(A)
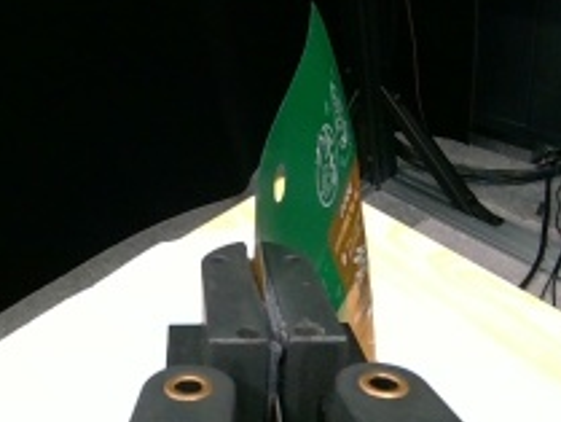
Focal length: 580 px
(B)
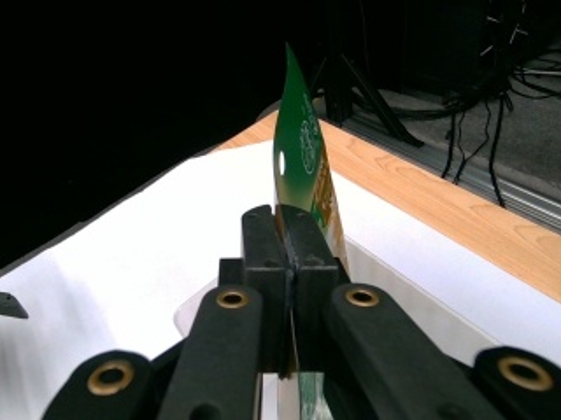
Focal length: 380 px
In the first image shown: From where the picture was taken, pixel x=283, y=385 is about 3 inches away.
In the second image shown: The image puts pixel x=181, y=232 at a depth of 17 inches.
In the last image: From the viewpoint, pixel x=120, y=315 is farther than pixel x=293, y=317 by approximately 11 inches.
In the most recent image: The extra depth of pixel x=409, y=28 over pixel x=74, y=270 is 45 inches.
